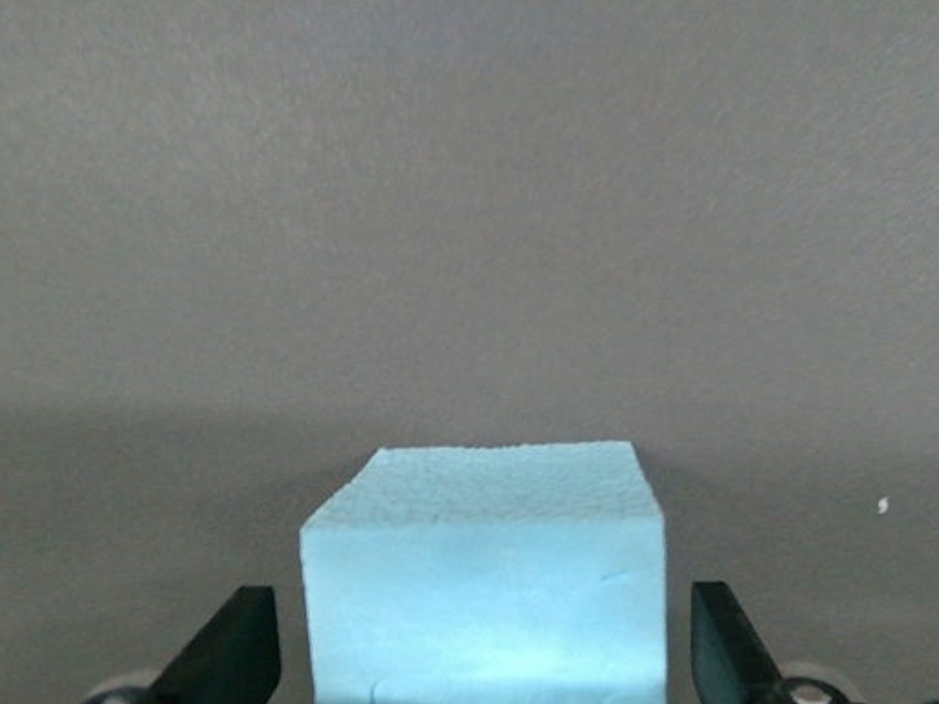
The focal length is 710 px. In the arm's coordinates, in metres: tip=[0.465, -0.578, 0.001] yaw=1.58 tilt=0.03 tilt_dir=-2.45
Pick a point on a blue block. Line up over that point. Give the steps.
Blue block: pixel (481, 602)
Where the gripper would land: (487, 630)
Offset right in the image ≈ 0.004 m
Offset up in the image ≈ 0.028 m
Image right, in the arm's axes = (cos(yaw), sin(yaw)) = (cos(1.58), sin(1.58)) = (-0.009, 1.000)
Image up, in the arm's axes = (-sin(yaw), cos(yaw)) = (-1.000, -0.009)
Move = offset right × image right + offset up × image up = 0.004 × (-0.009, 1.000) + 0.028 × (-1.000, -0.009) = (-0.028, 0.004) m
New position = tip + move = (0.465, -0.578) + (-0.028, 0.004) = (0.437, -0.574) m
Length of the move = √((-0.028)² + 0.004²) = 0.028 m
Lined up already (within 0.02 m)? 0.028 ≥ 0.02, so no
